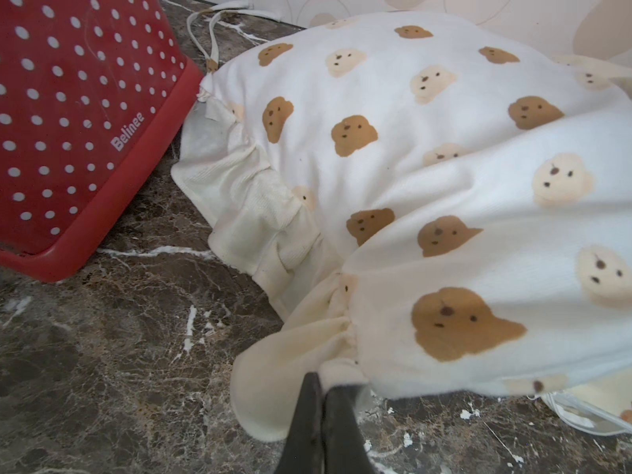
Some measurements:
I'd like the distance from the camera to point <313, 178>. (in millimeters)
Point <313, 178> sits 230mm from the camera.
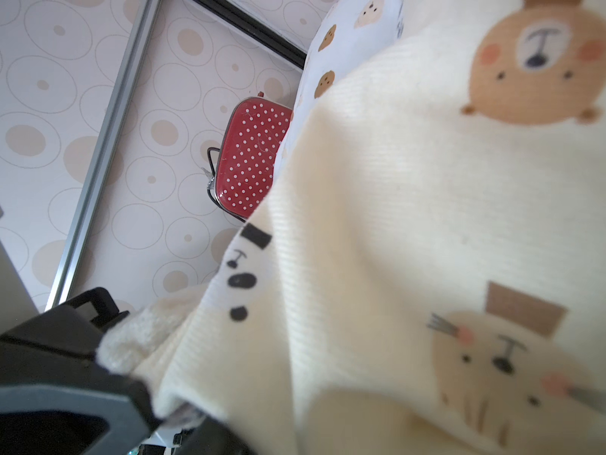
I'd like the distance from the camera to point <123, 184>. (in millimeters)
Point <123, 184> sits 614mm from the camera.
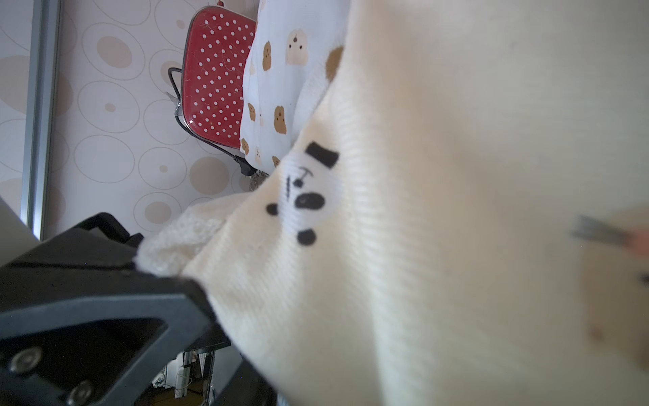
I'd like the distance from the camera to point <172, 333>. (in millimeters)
Point <172, 333> sits 75mm from the camera.
